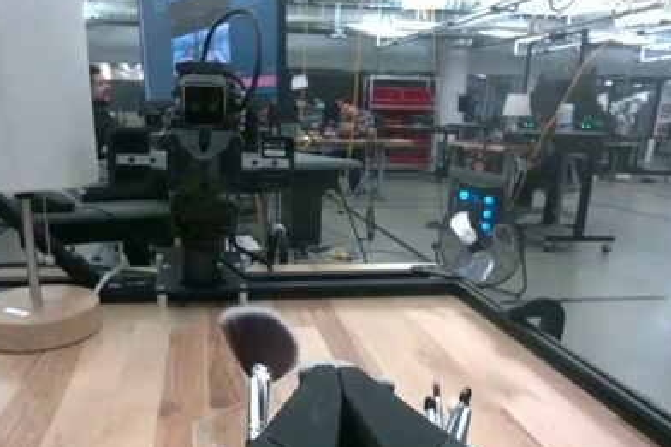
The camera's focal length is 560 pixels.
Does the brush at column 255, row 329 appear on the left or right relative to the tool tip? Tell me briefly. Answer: Left, no doubt.
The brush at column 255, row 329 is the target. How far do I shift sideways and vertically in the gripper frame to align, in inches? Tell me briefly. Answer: Go 1.1 inches to the left and 3.5 inches down.
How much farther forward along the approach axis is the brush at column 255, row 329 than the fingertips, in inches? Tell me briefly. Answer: I'd say 8.5 inches.
